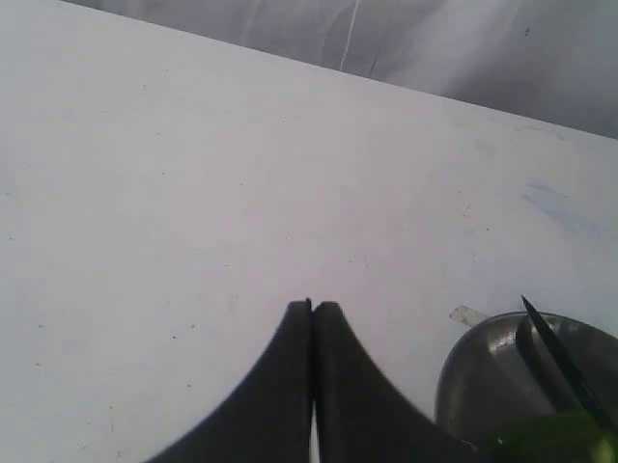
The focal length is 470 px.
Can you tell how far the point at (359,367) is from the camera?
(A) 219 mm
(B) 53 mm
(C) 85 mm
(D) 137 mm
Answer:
(C)
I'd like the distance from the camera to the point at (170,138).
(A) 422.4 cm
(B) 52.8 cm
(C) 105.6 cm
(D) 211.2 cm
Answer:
(B)
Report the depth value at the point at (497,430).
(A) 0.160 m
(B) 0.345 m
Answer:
(B)
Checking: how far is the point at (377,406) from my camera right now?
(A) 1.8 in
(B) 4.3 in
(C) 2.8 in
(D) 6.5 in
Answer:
(C)
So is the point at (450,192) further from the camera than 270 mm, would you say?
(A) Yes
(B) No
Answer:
(A)
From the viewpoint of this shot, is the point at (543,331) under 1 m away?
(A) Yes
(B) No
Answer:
(A)
